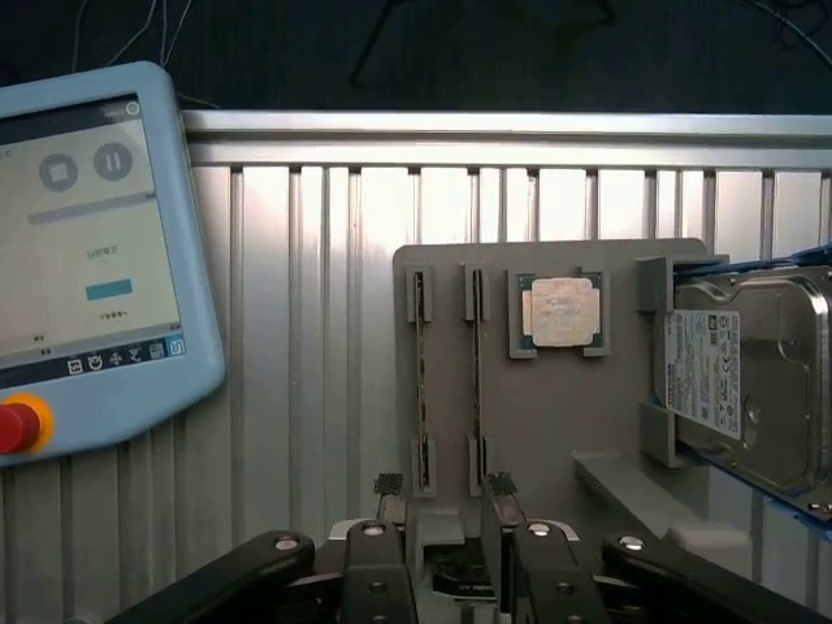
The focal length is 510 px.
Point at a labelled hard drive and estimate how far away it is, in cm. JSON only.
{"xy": [744, 337], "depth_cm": 23.7}
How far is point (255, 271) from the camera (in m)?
0.341
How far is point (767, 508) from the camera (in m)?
0.347
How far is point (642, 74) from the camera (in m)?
1.137
